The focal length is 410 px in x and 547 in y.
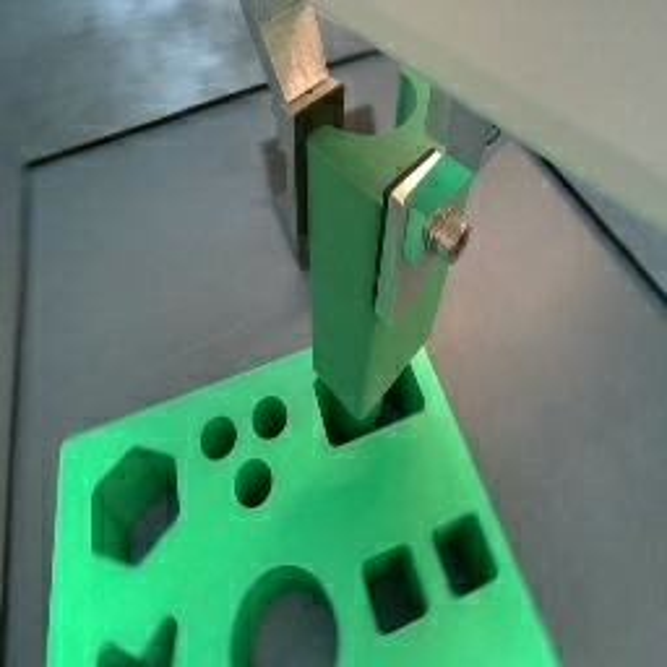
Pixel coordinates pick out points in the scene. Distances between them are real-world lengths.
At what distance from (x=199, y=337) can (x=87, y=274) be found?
12.9 centimetres

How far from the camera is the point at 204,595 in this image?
0.206 m

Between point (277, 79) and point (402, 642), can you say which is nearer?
point (277, 79)

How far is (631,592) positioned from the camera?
24.3 cm

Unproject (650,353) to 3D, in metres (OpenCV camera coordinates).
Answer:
(0.253, 0.010, 0.315)

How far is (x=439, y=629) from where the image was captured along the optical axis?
195mm

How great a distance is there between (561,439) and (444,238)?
23.4cm

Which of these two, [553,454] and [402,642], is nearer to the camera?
[402,642]

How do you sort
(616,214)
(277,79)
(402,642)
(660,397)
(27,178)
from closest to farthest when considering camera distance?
(277,79) → (402,642) → (660,397) → (616,214) → (27,178)

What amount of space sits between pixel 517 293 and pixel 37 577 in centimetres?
38.6

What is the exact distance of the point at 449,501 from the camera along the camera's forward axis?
0.223 meters

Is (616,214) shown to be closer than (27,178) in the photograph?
Yes

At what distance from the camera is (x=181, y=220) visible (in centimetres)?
40.4

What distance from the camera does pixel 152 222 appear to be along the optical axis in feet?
1.323

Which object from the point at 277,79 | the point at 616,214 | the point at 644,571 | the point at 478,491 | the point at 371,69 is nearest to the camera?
the point at 277,79

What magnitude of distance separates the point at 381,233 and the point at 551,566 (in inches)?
8.65

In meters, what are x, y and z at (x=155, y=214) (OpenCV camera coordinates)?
(-0.172, -0.092, 0.408)

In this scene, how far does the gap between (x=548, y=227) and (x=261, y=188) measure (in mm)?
279

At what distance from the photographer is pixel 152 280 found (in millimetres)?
370

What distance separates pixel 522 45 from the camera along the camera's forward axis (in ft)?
0.201

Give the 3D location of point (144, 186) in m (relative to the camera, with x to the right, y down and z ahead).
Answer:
(-0.192, -0.119, 0.429)

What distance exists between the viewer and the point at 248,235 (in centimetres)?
39.0

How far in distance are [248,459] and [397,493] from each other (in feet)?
0.283
